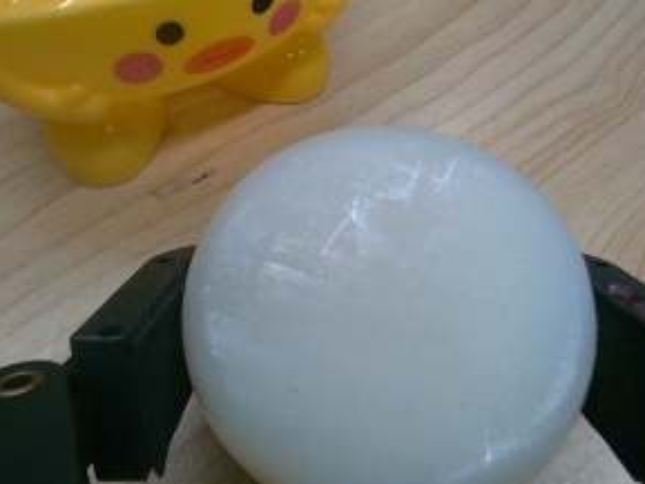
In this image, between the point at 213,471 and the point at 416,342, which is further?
the point at 213,471

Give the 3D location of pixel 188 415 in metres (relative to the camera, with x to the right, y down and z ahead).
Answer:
(-0.028, 0.037, 0.102)

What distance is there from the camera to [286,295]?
0.07 meters

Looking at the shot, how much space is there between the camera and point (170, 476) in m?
0.10

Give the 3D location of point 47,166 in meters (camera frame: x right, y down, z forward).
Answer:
(-0.078, -0.022, 0.137)

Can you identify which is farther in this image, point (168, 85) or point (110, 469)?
point (168, 85)

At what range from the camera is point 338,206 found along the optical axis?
7.0cm

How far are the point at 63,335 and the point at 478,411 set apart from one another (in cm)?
9.8

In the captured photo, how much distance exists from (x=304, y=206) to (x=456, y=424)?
0.118 ft

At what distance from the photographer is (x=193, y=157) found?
0.465 ft

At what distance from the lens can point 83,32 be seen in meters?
0.09

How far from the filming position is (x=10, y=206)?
13.1 cm

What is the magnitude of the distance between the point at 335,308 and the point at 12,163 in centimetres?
11.9

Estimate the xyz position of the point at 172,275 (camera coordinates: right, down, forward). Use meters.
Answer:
(-0.026, 0.006, 0.083)

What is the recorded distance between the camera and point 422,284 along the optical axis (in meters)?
0.07

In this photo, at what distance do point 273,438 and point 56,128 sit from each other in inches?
4.13

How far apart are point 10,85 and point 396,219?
0.08 meters

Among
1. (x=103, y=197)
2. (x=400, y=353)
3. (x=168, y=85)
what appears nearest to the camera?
(x=400, y=353)

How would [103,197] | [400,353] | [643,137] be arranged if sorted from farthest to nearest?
[643,137], [103,197], [400,353]

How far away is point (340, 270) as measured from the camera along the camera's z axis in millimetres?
67

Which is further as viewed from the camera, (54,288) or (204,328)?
(54,288)

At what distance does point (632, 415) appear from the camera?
7.2 cm

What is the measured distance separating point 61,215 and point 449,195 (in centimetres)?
10.7
